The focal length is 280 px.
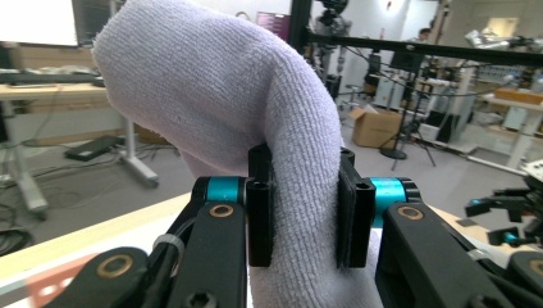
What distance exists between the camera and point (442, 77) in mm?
3795

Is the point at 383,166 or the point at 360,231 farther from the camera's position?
the point at 383,166

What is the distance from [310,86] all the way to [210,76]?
0.033m

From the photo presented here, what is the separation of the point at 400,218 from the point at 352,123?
3704 millimetres

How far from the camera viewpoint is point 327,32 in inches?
51.62

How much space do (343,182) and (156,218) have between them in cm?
46.5

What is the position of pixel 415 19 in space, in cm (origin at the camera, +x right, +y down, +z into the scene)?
(210.5, -196.3, 404.2)

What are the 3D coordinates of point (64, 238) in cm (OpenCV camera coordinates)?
(-31.0, 12.5, 41.2)

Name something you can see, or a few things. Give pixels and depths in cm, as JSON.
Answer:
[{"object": "towel", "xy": [256, 128], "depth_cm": 9.8}]

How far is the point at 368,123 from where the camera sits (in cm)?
287.8

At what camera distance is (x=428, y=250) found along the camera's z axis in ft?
0.192

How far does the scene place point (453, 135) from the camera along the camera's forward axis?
10.588 ft

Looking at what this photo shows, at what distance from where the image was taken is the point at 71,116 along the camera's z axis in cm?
167.5

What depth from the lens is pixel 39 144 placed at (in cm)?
204.6

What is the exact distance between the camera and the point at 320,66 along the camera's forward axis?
365.6 centimetres

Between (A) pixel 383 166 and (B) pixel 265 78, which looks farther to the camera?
(A) pixel 383 166

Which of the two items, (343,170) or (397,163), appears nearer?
(343,170)

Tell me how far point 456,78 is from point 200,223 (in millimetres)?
4257
